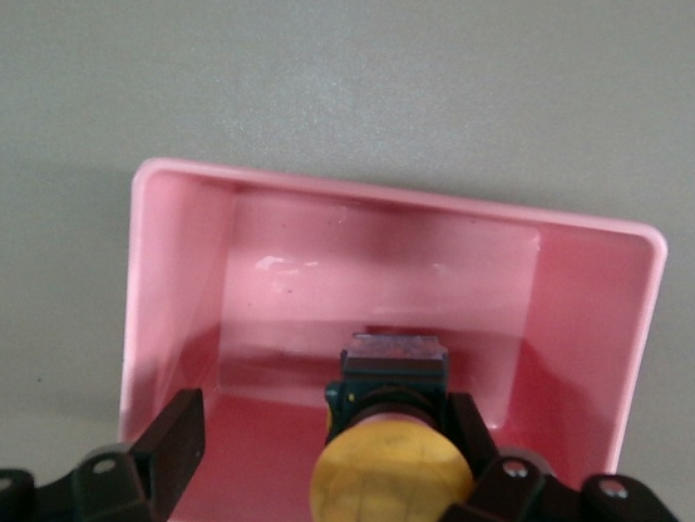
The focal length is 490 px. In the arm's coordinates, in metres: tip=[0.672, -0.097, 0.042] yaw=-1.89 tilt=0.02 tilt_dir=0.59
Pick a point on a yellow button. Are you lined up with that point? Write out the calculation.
Yellow button: pixel (389, 476)
Spot straight below the gripper: (328, 410)
Error right in the image ≈ 0.018 m
Error up in the image ≈ 0.006 m (measured in the arm's xy plane; from this camera angle, the point appears below the landing spot)
Image right, in the arm's axes = (cos(yaw), sin(yaw)) = (cos(-1.89), sin(-1.89)) = (-0.314, -0.949)
Image up, in the arm's axes = (-sin(yaw), cos(yaw)) = (0.949, -0.314)
Move = error right × image right + error up × image up = 0.018 × (-0.314, -0.949) + 0.006 × (0.949, -0.314) = (0.000, -0.019) m
New position = tip + move = (0.672, -0.097) + (0.000, -0.019) = (0.672, -0.116) m
Distance to move = √(0.000² + (-0.019)²) = 0.019 m
Lined up (within 0.02 m)? 0.019 < 0.02, so yes
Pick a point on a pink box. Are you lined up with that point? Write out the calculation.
Pink box: pixel (259, 269)
Spot straight below the gripper: (328, 410)
Error right in the image ≈ -0.032 m
Error up in the image ≈ 0.041 m
Image right, in the arm's axes = (cos(yaw), sin(yaw)) = (cos(-1.89), sin(-1.89)) = (-0.314, -0.949)
Image up, in the arm's axes = (-sin(yaw), cos(yaw)) = (0.949, -0.314)
Move = error right × image right + error up × image up = -0.032 × (-0.314, -0.949) + 0.041 × (0.949, -0.314) = (0.049, 0.017) m
New position = tip + move = (0.672, -0.097) + (0.049, 0.017) = (0.721, -0.080) m
Distance to move = √(0.049² + 0.017²) = 0.052 m
Lined up (within 0.02 m)? 0.052 ≥ 0.02, so no
